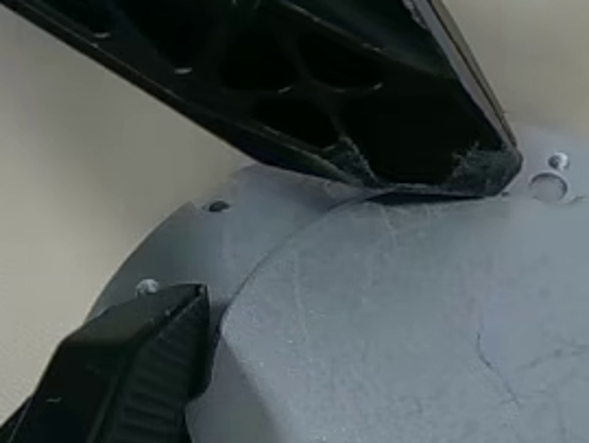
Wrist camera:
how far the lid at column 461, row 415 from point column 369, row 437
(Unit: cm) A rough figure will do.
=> 1 centimeter
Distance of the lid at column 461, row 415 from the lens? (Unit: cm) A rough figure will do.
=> 9 centimeters
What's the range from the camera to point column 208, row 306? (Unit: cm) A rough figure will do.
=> 10 centimeters
